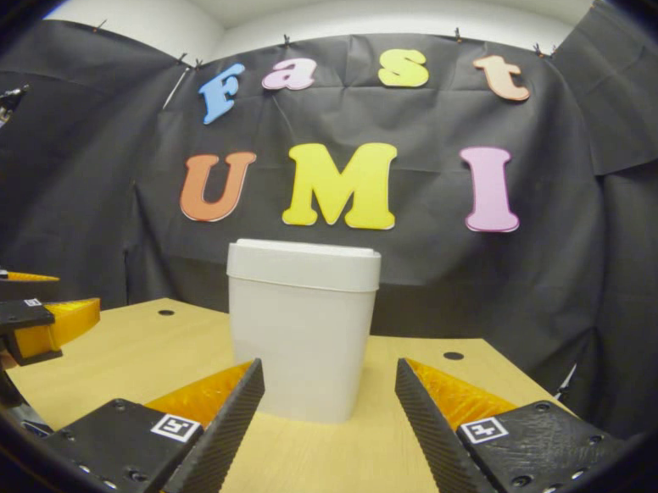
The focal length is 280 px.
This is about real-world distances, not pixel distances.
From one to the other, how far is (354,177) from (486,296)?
1.889 ft

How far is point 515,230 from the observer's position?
651 millimetres

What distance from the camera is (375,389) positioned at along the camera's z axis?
0.44 meters

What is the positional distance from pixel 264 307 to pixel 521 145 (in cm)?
88.6

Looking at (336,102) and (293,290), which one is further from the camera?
(336,102)

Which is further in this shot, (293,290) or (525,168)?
(525,168)

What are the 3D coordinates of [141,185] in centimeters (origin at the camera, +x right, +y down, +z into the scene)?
(-80.9, -29.8, 92.7)

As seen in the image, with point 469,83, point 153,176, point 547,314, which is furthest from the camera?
point 153,176

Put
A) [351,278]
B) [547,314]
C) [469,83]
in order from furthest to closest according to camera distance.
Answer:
[469,83]
[547,314]
[351,278]

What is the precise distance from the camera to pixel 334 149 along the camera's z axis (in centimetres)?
83.0

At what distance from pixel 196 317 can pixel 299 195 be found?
54.9 centimetres

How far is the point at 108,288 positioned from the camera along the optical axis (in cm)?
82.7

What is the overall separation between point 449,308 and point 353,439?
21.45 inches

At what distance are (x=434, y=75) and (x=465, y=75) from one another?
12.0 cm

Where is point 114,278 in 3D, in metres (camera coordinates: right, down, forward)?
(-0.899, 0.149, 0.854)

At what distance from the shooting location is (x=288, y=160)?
2.840 feet

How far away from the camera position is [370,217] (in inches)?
31.07

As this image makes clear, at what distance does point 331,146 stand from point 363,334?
719mm

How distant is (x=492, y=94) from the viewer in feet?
2.22

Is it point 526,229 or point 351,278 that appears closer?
point 351,278

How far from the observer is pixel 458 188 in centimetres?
71.5

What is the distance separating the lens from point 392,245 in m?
0.77

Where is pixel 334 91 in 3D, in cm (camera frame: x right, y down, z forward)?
(1.6, -65.1, 85.1)
